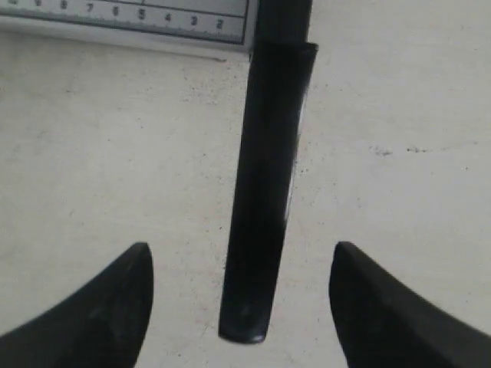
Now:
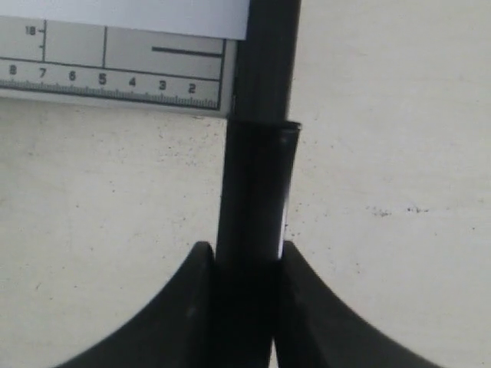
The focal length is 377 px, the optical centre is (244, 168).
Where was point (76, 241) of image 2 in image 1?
[107, 172]
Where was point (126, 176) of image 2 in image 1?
[154, 114]
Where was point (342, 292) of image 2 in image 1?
[345, 224]
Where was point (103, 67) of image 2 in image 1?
[142, 3]
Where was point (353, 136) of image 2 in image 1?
[360, 81]
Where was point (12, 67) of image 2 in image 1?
[63, 2]
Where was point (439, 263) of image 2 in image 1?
[433, 199]
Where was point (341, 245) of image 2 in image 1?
[345, 182]
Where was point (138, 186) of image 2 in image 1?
[164, 123]
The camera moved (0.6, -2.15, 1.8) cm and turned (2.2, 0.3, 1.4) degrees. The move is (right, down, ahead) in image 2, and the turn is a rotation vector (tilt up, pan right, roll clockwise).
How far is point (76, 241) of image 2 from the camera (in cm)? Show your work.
In image 1: (107, 172)
Lens distortion: small
Corrected for the turn = (107, 172) rotated by (-2.2, -0.3, -1.4) degrees = (105, 190)
Shift in y = 190 - 241 = -51 px
Pixels from centre = 190 - 168 = 22 px
Depth = (focal length * move down - pixels from centre * move ahead) / shift = (377 * (-2.15) - 22 * 1.8) / (-51) = (-810.55 - 39.6) / (-51) = -850.15 / (-51) = 16.7 cm
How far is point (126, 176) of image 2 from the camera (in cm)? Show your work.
In image 1: (154, 114)
Lens distortion: small
Corrected for the turn = (154, 114) rotated by (-2.2, -0.3, -1.4) degrees = (151, 131)
Shift in y = 131 - 176 = -45 px
Pixels from centre = 131 - 168 = -37 px
Depth = (focal length * move down - pixels from centre * move ahead) / shift = (377 * (-2.15) - (-37) * 1.8) / (-45) = (-810.55 - (-66.6)) / (-45) = -743.95 / (-45) = 16.5 cm
